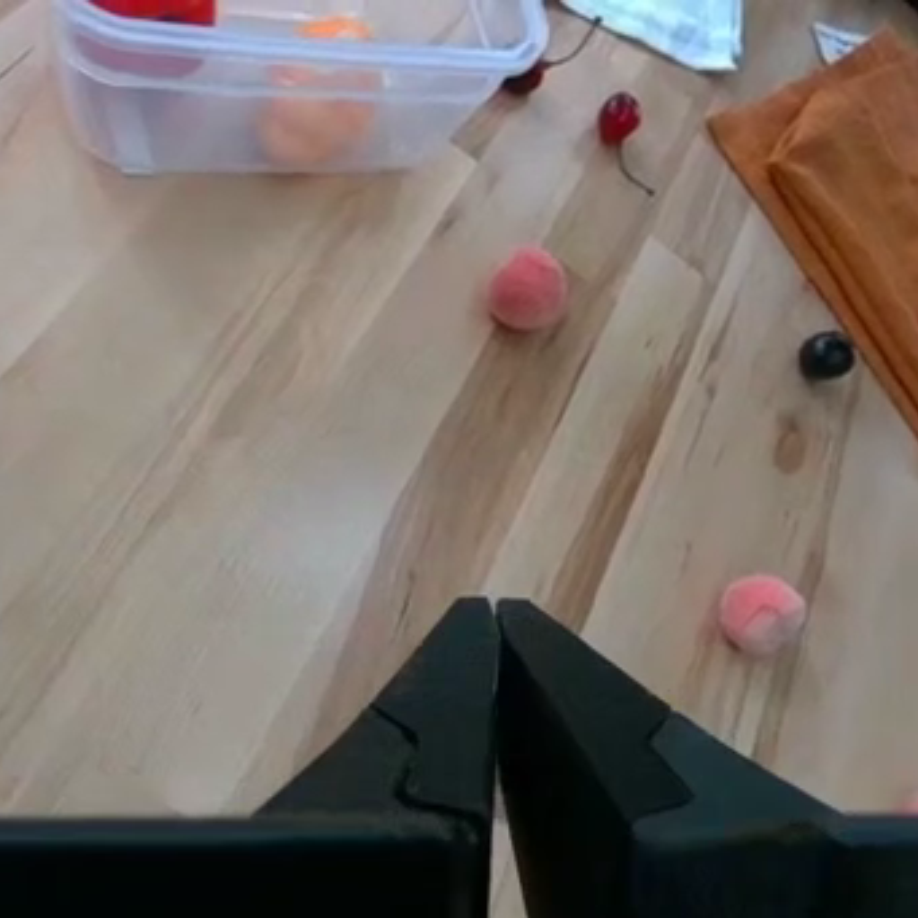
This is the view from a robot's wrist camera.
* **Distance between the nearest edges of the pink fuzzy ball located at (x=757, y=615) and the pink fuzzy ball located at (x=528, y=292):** 0.13 m
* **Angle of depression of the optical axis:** 58°
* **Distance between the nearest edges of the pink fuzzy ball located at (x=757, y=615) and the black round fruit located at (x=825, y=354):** 0.13 m
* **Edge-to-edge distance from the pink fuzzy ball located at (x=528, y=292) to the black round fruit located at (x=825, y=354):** 0.14 m
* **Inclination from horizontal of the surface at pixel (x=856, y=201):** 7°
